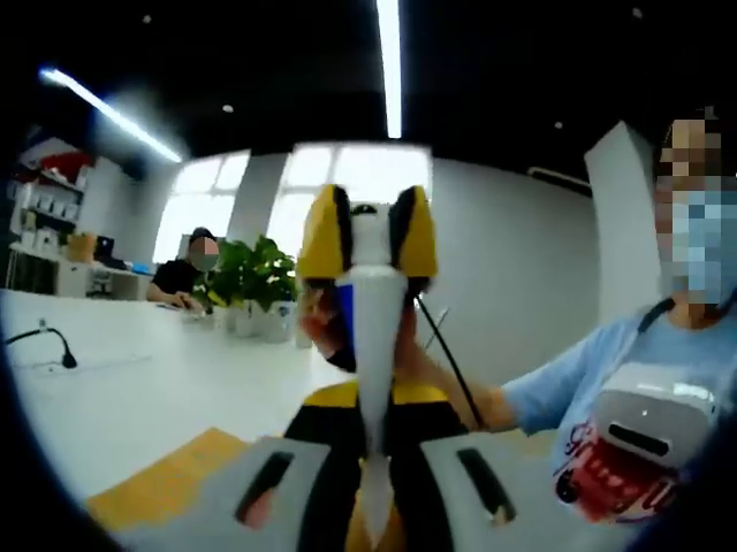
Not the pixel distance, the real one: how far is the white toothpaste tube at 375,345 from point 403,147? Use a full sentence.
distance from the white toothpaste tube at 375,345 to point 403,147 is roughly 2.93 meters
Depth to the white toothpaste tube at 375,345, please. Use a full sentence.
The white toothpaste tube at 375,345 lies at roughly 0.08 meters from the camera.
What's the distance to point 403,147 from the camera position? Use a full sentence.
Seen from the camera, point 403,147 lies at a depth of 2.57 meters.
Please report the distance between the lens and point 509,263. Use a full sentence.
The distance from the camera to point 509,263 is 2.23 meters.
